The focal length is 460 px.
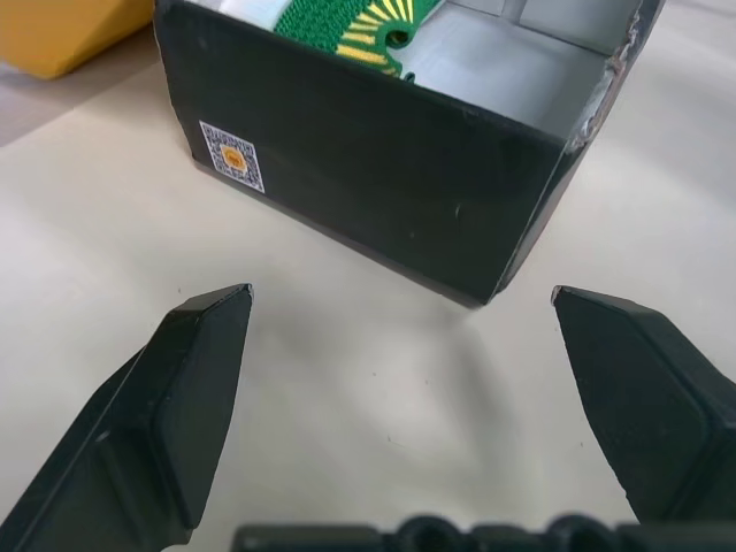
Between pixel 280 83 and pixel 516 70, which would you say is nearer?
pixel 280 83

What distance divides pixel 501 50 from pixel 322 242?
0.416 ft

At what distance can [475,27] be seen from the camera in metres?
0.214

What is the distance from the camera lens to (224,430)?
86 mm

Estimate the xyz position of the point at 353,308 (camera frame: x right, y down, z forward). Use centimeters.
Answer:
(-0.5, 1.0, 15.3)

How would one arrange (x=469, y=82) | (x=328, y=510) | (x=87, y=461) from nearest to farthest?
(x=87, y=461)
(x=328, y=510)
(x=469, y=82)

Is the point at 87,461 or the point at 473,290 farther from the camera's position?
the point at 473,290

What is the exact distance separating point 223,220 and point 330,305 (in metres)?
0.055

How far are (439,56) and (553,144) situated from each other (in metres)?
0.128

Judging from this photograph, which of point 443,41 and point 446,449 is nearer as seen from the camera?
point 446,449

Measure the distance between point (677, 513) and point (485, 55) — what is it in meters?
0.193

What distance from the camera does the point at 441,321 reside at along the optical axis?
152mm

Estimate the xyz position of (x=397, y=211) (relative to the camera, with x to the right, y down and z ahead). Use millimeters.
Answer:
(9, -20, 133)

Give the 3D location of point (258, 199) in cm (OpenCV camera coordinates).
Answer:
(-4.3, -3.1, 17.6)

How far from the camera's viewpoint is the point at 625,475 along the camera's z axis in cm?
7.7

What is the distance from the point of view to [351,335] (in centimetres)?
14.8

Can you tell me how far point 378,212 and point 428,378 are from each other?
0.177ft

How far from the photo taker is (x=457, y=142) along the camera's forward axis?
0.107 meters

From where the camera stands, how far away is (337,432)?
13.1 centimetres

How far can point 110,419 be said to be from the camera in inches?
2.37

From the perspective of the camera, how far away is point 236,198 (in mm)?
177

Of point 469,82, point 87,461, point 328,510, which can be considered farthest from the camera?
point 469,82

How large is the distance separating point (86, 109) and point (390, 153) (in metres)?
0.158
